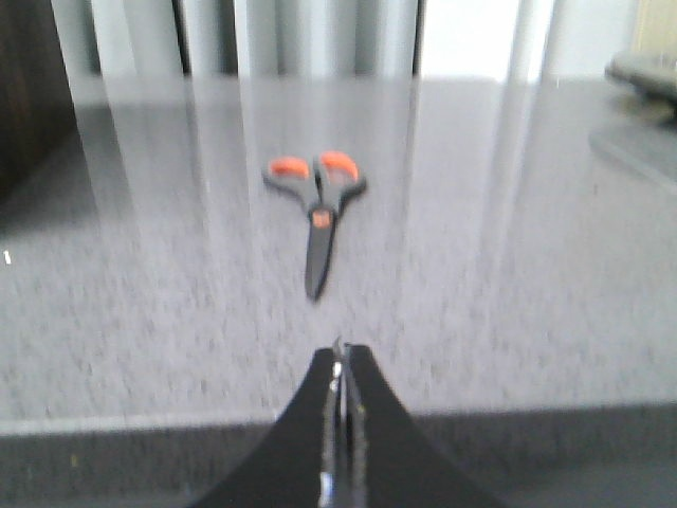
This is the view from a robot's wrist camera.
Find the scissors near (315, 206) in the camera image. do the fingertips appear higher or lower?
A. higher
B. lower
B
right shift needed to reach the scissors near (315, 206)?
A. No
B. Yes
A
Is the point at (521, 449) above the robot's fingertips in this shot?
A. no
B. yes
A
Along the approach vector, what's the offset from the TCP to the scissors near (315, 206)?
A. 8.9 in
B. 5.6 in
A
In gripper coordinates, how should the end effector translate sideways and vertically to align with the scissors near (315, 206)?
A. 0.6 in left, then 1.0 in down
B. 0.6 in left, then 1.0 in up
A
